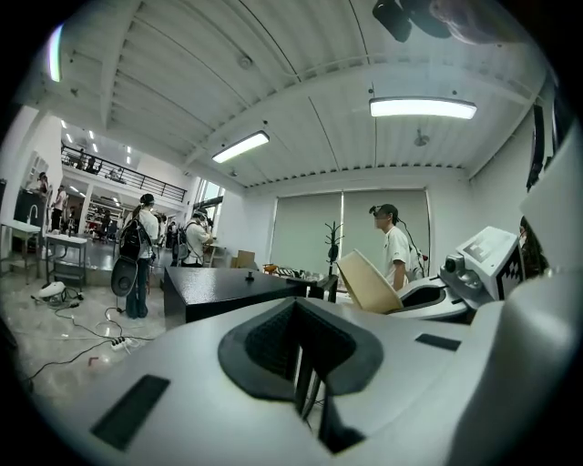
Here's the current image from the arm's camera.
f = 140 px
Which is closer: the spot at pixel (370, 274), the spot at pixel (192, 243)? The spot at pixel (370, 274).
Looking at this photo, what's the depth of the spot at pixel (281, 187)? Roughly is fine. The spot at pixel (281, 187) sits about 3.2 m away.
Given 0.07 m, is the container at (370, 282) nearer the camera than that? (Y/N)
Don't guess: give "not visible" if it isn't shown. N
